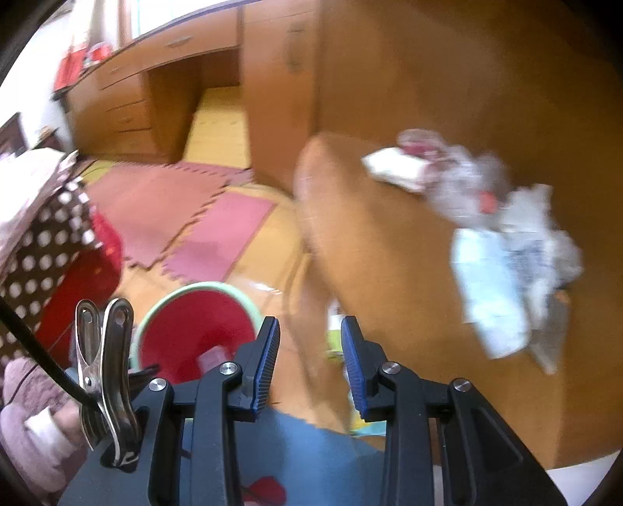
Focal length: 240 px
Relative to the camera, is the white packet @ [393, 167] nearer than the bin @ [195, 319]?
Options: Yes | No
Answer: Yes
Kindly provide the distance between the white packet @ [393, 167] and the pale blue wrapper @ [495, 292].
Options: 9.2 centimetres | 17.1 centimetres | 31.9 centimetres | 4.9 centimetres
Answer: 17.1 centimetres
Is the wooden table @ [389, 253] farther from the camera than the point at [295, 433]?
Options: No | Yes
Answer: No
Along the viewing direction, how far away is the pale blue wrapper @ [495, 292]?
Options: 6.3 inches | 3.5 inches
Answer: 6.3 inches
